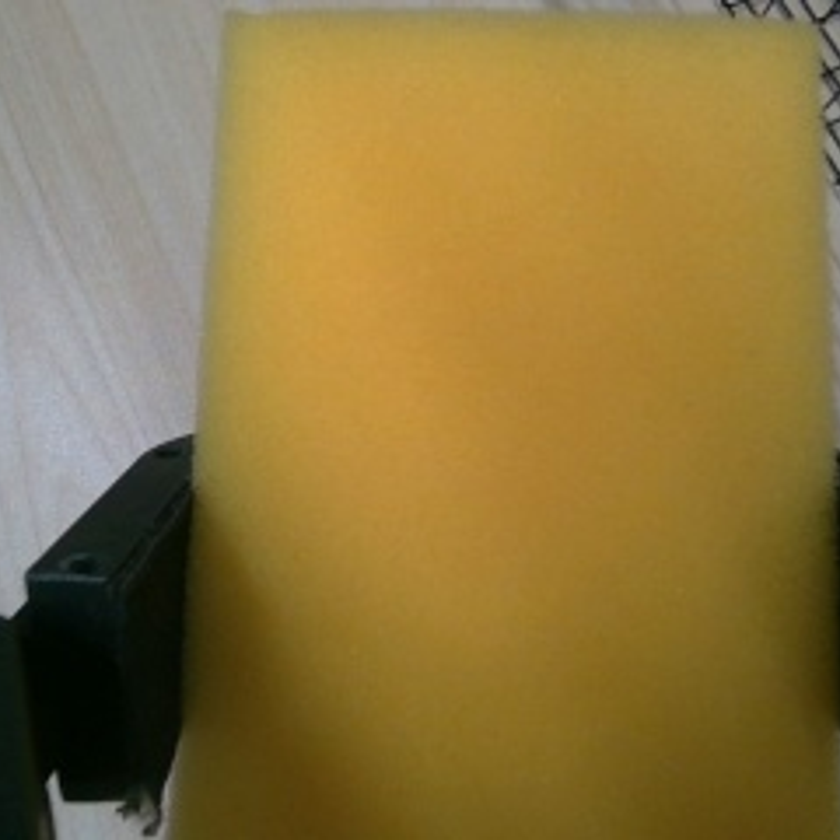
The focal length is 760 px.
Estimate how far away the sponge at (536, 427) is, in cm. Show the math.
Actual size ≈ 6.5 cm
Edge pixels: (201, 427), (831, 427)
Size in the image = 831 − 201 = 630 px
Distance from the camera = focal length × actual size ÷ size in the image = 760 × 6.5 ÷ 630 = 7.8 cm
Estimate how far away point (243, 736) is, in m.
0.076
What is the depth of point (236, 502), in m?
0.077
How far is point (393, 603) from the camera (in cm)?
7.5
